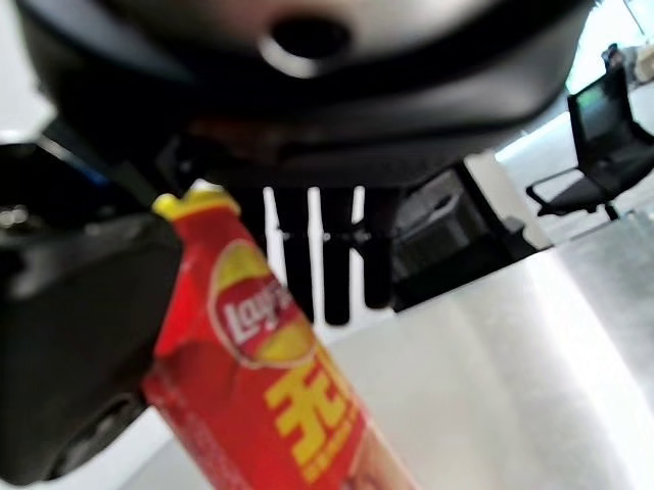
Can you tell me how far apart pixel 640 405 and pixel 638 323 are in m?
0.072

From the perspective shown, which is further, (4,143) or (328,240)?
(328,240)

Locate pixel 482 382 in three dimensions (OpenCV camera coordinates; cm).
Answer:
(12.9, 10.3, 25.5)

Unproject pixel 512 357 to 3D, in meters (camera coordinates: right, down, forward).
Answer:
(0.154, 0.083, 0.256)

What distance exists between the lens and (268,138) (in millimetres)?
61

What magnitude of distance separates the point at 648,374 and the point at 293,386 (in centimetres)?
19.4

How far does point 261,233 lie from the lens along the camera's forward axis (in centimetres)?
13.7

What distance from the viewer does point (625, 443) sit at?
142 mm

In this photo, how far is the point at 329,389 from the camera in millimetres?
119

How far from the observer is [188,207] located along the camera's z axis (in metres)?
0.117

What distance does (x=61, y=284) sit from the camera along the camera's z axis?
0.206 ft

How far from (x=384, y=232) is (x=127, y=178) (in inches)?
3.00

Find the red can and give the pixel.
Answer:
(276,377)

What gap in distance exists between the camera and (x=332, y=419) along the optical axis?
0.114 meters

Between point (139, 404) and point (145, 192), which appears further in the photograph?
point (139, 404)

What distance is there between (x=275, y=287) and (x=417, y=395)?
9.65 inches

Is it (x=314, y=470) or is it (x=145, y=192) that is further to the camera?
(x=314, y=470)

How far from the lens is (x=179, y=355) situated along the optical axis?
4.02 inches
